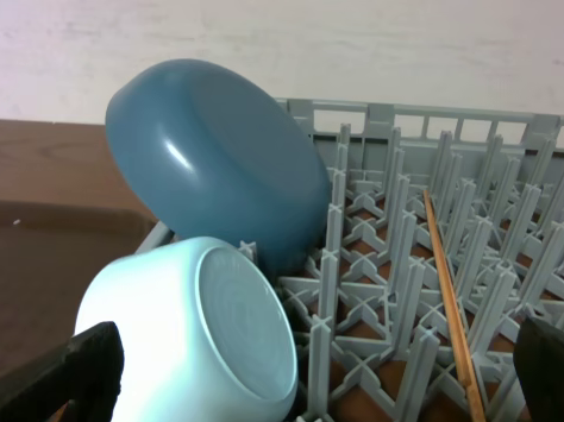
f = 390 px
1. how far is the brown tray near x=27, y=251 in front of gripper along the direction its pointing
In centimetres, please.
Roughly 24.2 cm.
2. Which direction, left or right, aligns the end effector with the brown tray near x=27, y=251?
Left.
